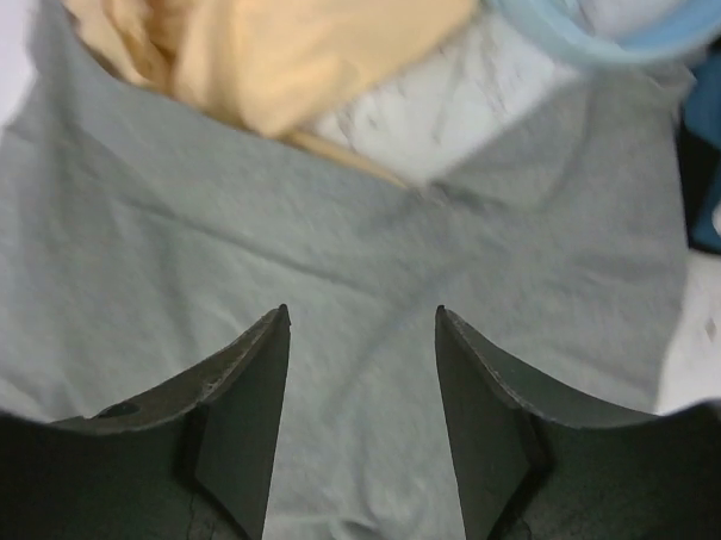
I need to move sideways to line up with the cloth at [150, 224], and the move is 18.5 cm to the left.
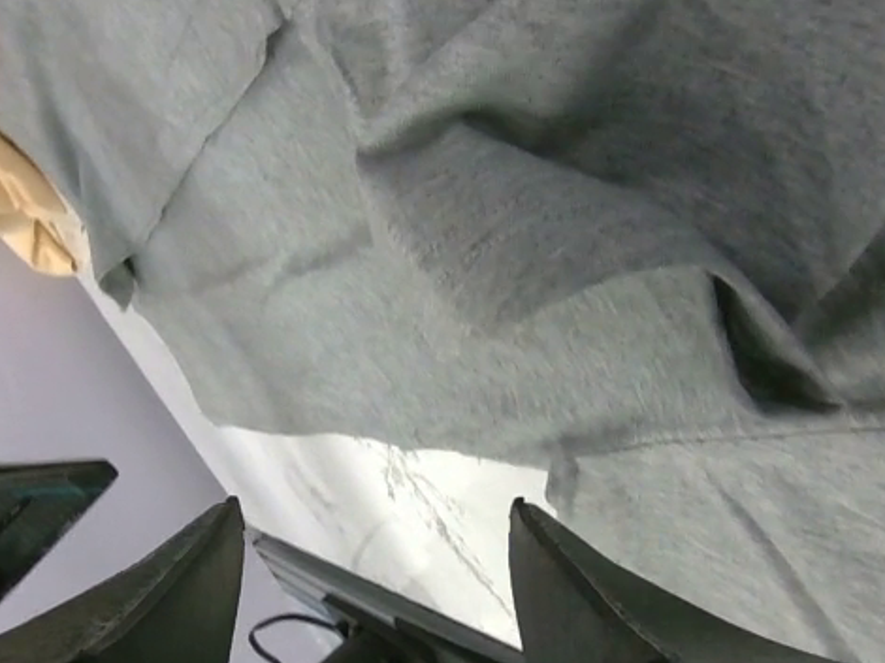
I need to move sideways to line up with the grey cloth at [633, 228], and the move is 4.3 cm to the right.
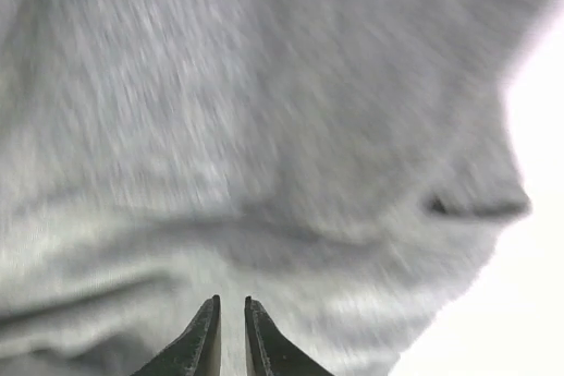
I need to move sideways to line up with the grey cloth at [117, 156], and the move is 3.7 cm to the left.
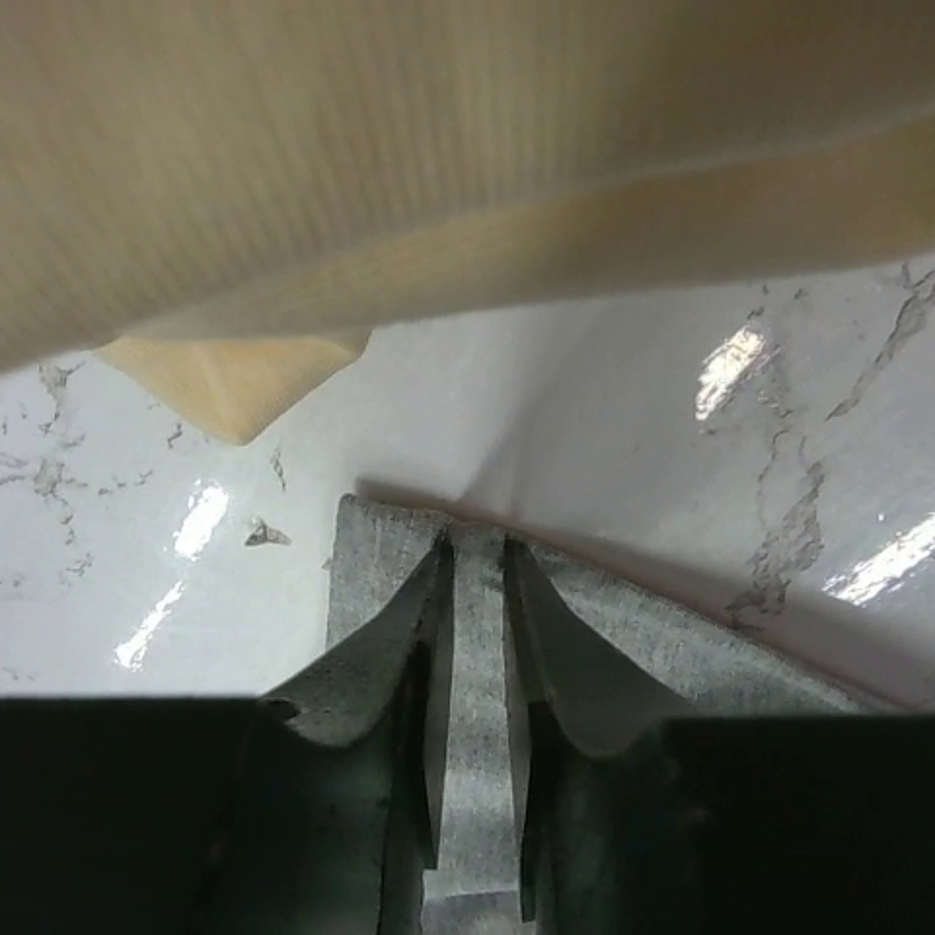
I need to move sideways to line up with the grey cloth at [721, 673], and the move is 5.0 cm to the right.
